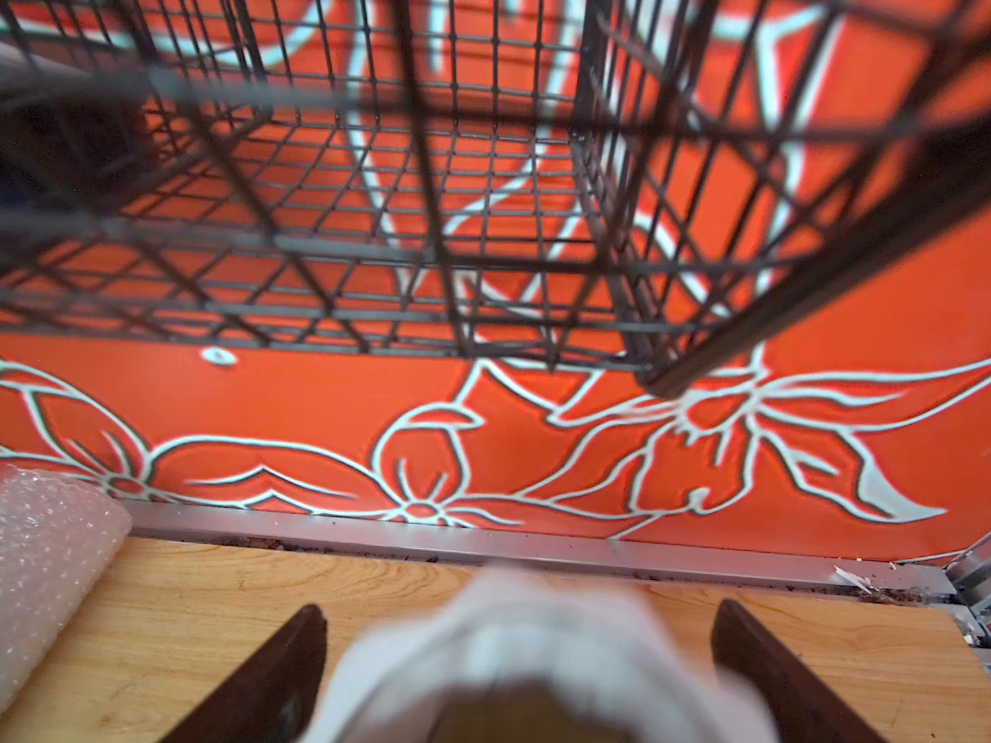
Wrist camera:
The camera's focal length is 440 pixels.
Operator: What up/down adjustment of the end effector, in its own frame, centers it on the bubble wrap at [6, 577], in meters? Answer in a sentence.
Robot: The TCP, moving up or down in the gripper's frame to center on the bubble wrap at [6, 577], needs to go 0.110 m down.
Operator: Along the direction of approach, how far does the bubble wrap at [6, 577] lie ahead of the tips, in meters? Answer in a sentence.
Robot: Along the tool axis, the bubble wrap at [6, 577] sits beyond the tool tip by 0.102 m.
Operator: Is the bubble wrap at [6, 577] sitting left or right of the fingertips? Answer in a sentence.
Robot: The bubble wrap at [6, 577] is positioned to the gripper's left.
